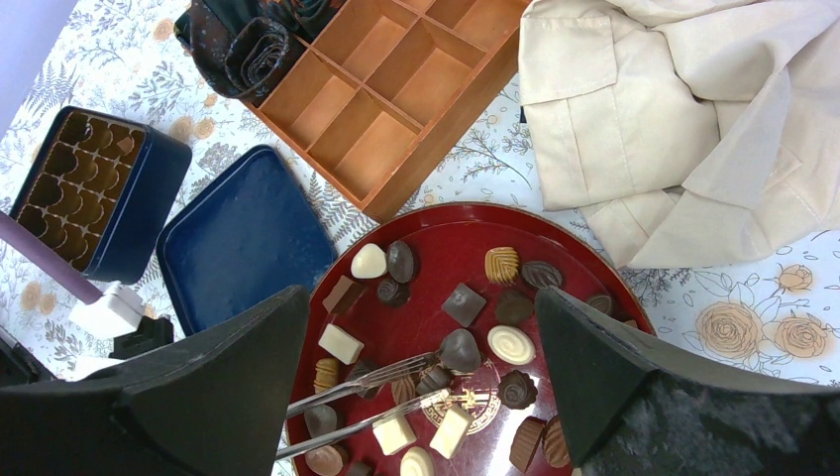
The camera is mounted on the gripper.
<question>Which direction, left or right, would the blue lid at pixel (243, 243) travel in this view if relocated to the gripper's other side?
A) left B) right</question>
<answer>B</answer>
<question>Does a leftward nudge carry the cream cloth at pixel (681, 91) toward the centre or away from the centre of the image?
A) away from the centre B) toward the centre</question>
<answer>B</answer>
